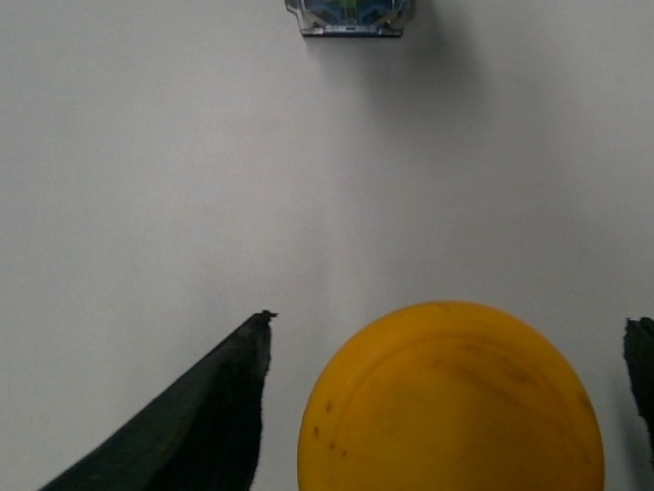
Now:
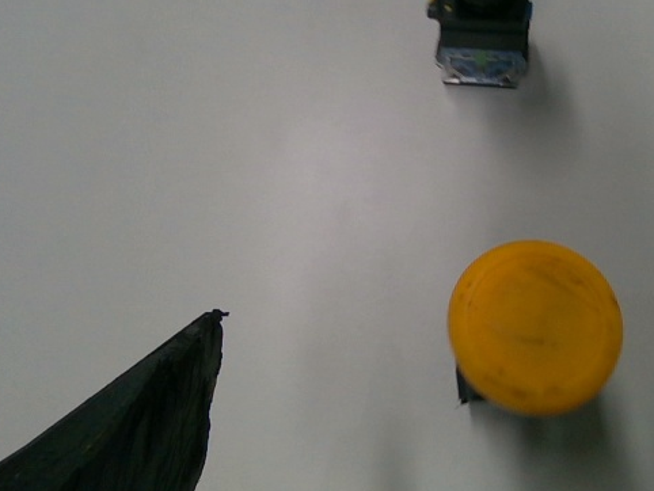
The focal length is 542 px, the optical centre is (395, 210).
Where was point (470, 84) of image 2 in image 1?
[338, 35]
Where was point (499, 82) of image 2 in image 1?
[378, 29]
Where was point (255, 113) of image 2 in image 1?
[34, 95]
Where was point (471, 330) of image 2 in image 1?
out of view
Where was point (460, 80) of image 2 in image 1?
[324, 30]
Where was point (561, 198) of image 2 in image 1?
[471, 183]
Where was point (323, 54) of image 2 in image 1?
[130, 4]
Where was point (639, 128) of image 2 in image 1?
[561, 80]
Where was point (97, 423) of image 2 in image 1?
on the gripper
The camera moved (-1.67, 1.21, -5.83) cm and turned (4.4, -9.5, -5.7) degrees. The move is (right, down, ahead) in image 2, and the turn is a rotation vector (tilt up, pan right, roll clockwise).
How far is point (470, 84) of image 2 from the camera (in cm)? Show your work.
Match in image 1: (338, 35)
Lens distortion: small
Corrected for the turn = (338, 35) rotated by (-4.4, 9.5, 5.7) degrees = (443, 80)
Parallax in x = 443 - 470 = -27 px
Pixels from centre = 443 - 395 = 48 px
Depth = (focal length * move right - pixels from centre * move ahead) / parallax = (542 * (-1.67) - 48 * (-5.83)) / (-27) = (-905.14 - (-279.84)) / (-27) = -625.3 / (-27) = 23.2 cm
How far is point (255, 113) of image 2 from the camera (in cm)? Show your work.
Match in image 1: (34, 95)
Lens distortion: small
Corrected for the turn = (34, 95) rotated by (-4.4, 9.5, 5.7) degrees = (165, 118)
Parallax in x = 165 - 255 = -90 px
Pixels from centre = 165 - 395 = -230 px
Depth = (focal length * move right - pixels from centre * move ahead) / parallax = (542 * (-1.67) - (-230) * (-5.83)) / (-90) = (-905.14 - 1340.9) / (-90) = -2246.04 / (-90) = 25.0 cm
